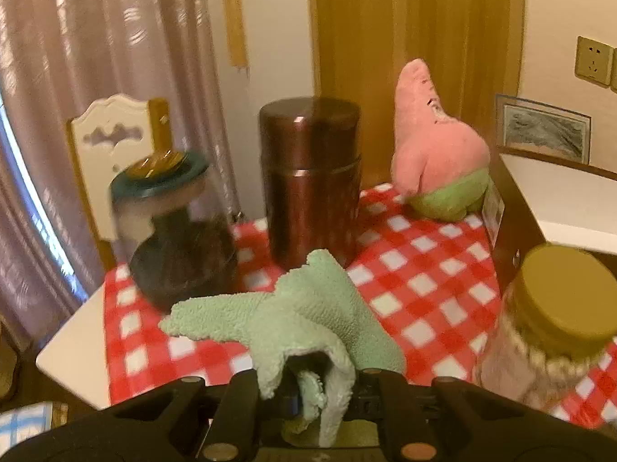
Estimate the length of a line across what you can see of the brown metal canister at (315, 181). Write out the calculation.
Real span ≈ 10.3 cm
Edge pixels: (263, 184), (359, 180)
Apparent span = √((359 − 263)² + (184 − 180)²) = 96 px
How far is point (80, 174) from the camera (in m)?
0.733
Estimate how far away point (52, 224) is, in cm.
101.5
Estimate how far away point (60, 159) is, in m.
0.907
